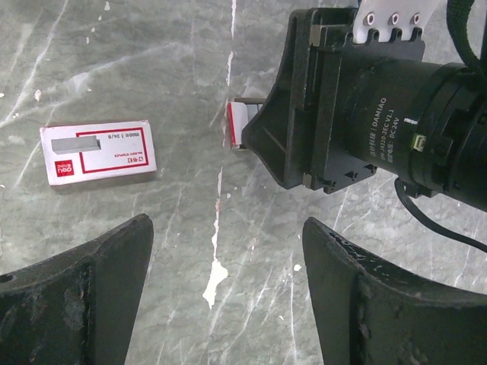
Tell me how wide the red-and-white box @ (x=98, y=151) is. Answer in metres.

Probably around 0.037 metres.

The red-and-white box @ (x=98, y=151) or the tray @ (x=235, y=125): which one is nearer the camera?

Should be the red-and-white box.

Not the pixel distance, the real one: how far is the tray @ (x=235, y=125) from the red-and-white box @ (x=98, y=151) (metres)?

The distance is about 0.104 metres.

